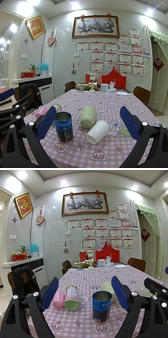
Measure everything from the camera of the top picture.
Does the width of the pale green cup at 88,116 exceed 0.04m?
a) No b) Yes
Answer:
b)
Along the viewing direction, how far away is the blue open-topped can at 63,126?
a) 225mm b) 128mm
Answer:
a)
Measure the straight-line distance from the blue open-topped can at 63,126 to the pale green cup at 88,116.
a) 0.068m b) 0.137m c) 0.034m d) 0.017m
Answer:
b)
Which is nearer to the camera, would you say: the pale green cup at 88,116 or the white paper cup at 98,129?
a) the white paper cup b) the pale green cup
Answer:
a)
